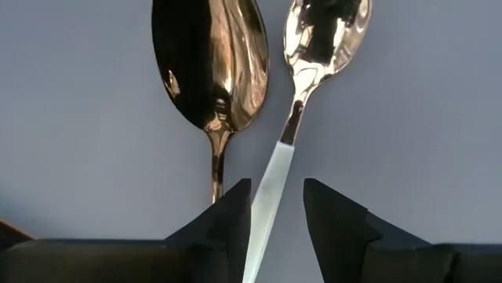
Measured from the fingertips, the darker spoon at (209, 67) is 5.7 cm away.
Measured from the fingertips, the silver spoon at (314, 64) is 5.3 cm away.
